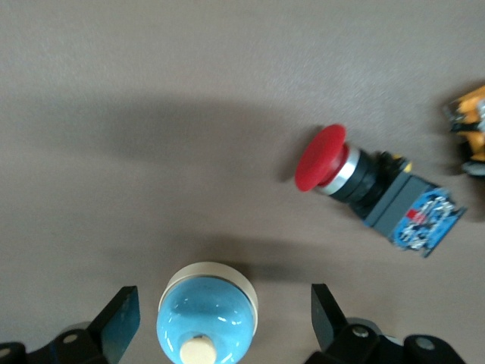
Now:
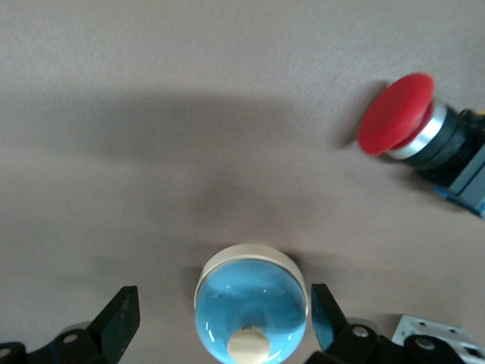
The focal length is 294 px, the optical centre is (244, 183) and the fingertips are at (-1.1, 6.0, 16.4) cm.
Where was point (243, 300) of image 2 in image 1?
[197, 312]
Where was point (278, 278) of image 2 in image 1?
[229, 294]
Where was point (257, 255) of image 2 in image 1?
[213, 272]
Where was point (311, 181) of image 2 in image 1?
[262, 205]
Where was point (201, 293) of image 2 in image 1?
[164, 304]
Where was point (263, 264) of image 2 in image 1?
[217, 281]
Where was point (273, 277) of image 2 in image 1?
[225, 293]
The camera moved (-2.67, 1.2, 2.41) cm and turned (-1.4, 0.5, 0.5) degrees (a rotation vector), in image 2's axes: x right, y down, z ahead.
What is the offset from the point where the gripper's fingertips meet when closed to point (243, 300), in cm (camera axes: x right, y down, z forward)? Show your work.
Same point in image 1: (197, 312)
Lens distortion: small
Without the rotation = (197, 312) rotated by (1.4, -0.5, -0.5) degrees = (196, 304)
Shift in x = 196 - 243 = -47 px
Pixels from centre = 196 - 244 = -48 px
Depth = (focal length * move right - pixels from centre * move ahead) / shift = (294 * (-2.67) - (-48) * 2.41) / (-47) = (-784.98 - (-115.68)) / (-47) = -669.3 / (-47) = 14.2 cm
Right of the camera = (x - centre x) * depth / focal length = (243 - 244) * 14.2 / 294 = 0.0 cm
Down from the camera = (y - centre y) * depth / focal length = (300 - 183) * 14.2 / 294 = 5.7 cm
Offset = (right, down, depth) - fingertips = (0.0, 5.7, 14.2) - (-1.1, 6.0, 16.4) = (1.1, -0.3, -2.2) cm
If I closed now, would that point be between the fingertips? yes
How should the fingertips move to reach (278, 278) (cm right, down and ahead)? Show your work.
Same point in image 1: (229, 294)
Lens distortion: small
Without the rotation = (229, 294) rotated by (1.4, -0.5, -0.5) degrees = (228, 286)
Shift in x = 228 - 278 = -50 px
Pixels from centre = 228 - 244 = -16 px
Depth = (focal length * move right - pixels from centre * move ahead) / shift = (294 * (-2.67) - (-16) * 2.41) / (-50) = (-784.98 - (-38.56)) / (-50) = -746.42 / (-50) = 14.9 cm
Right of the camera = (x - centre x) * depth / focal length = (278 - 244) * 14.9 / 294 = 1.7 cm
Down from the camera = (y - centre y) * depth / focal length = (278 - 183) * 14.9 / 294 = 4.8 cm
Offset = (right, down, depth) - fingertips = (1.7, 4.8, 14.9) - (-1.1, 6.0, 16.4) = (2.8, -1.2, -1.5) cm
If I closed now, would that point be between the fingertips? maybe
